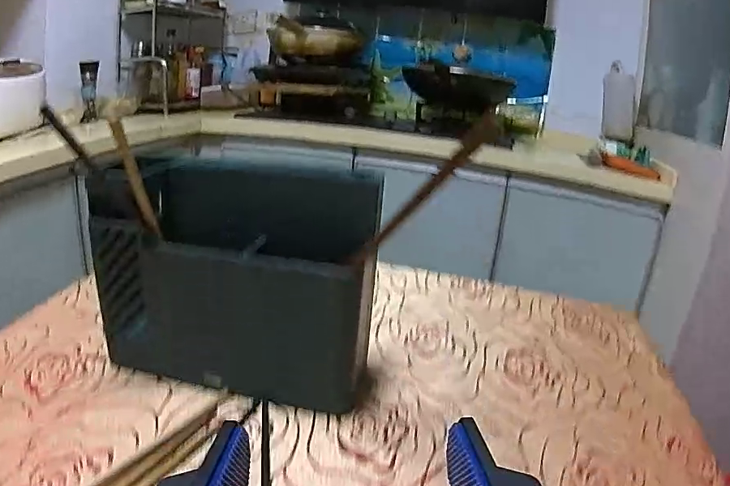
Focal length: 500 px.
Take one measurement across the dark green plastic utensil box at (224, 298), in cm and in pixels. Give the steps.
True size ≈ 16.4 cm
Endpoints: (216, 386), (237, 162)
Apparent size = sqrt((237 - 216)^2 + (386 - 162)^2) = 225 px
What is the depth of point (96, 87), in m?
1.17
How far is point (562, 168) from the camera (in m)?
1.00
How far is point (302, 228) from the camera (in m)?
0.34
